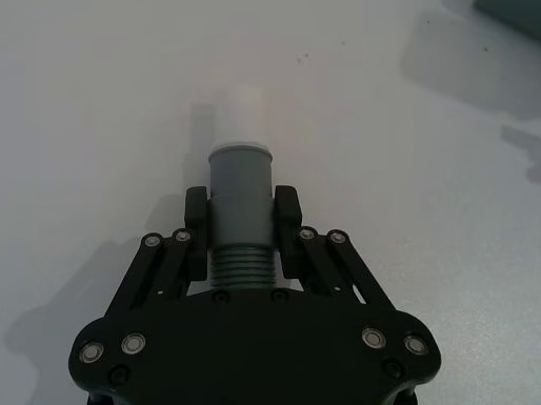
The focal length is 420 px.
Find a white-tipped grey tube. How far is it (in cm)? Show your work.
Position in the image: (242, 231)
Edges: (211, 188), (271, 186)
Apparent size = sqrt((271 - 211)**2 + (188 - 186)**2) = 60 px
Real size ~ 2.4 cm
Distance = focal length * real size / apparent size = 420 * 2.4 / 60 = 16.8 cm
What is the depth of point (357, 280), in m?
0.138
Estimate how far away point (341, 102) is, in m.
0.230
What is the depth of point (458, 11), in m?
0.277
